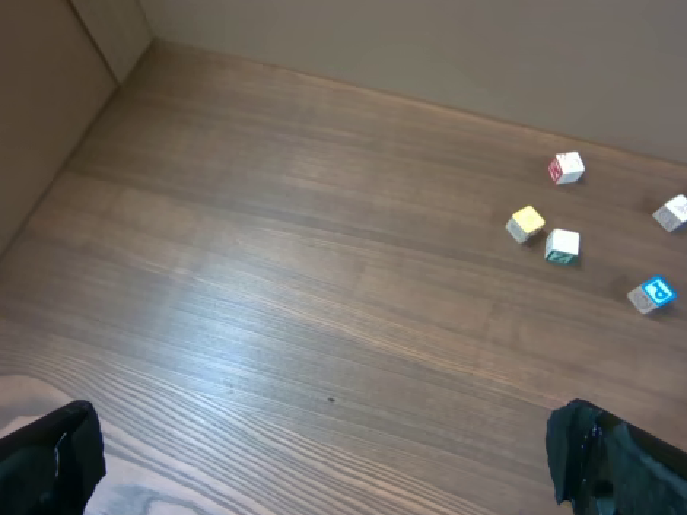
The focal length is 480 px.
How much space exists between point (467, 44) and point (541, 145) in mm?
184

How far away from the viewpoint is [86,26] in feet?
2.12

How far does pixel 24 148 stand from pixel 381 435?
58.1cm

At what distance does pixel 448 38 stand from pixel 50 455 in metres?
0.64

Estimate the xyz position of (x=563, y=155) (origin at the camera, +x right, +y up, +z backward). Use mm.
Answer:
(292, 136, -633)

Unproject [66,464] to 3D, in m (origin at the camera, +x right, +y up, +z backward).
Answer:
(-0.049, -0.037, -0.083)

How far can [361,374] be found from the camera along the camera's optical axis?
55.0 cm

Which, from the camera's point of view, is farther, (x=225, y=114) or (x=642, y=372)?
(x=225, y=114)

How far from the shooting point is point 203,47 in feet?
2.55

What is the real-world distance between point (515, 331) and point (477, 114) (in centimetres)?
33.2

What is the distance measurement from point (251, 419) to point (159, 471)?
4.43 inches

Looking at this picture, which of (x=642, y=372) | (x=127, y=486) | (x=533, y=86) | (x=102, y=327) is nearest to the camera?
(x=127, y=486)

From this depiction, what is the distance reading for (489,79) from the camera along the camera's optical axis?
643 millimetres

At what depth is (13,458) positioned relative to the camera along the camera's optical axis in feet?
0.23

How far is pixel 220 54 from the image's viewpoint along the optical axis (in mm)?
776

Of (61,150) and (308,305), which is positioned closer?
(308,305)

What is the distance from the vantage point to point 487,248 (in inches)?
24.19

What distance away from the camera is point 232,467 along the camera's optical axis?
1.679 feet

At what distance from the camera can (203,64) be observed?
0.77 meters

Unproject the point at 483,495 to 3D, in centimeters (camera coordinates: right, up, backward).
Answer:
(14.6, -24.9, -49.6)

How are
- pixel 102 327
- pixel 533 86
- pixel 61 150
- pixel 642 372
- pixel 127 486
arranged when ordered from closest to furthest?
pixel 127 486, pixel 642 372, pixel 102 327, pixel 533 86, pixel 61 150

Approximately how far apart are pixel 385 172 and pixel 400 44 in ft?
0.56

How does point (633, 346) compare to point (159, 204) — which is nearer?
point (633, 346)
